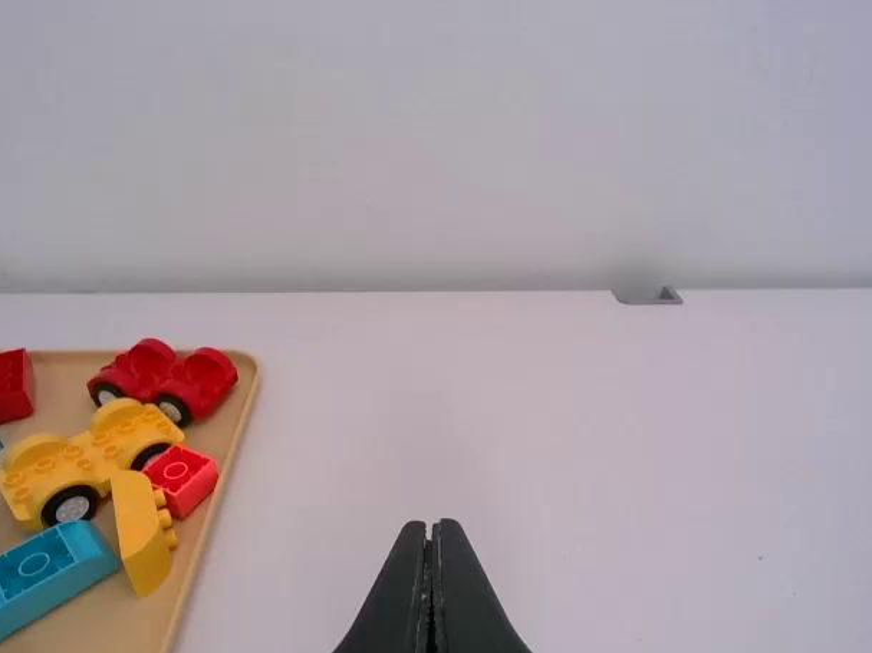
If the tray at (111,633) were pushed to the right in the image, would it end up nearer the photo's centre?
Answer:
Yes.
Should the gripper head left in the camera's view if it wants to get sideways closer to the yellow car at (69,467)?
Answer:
Yes.
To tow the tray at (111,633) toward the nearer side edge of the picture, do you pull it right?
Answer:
No.
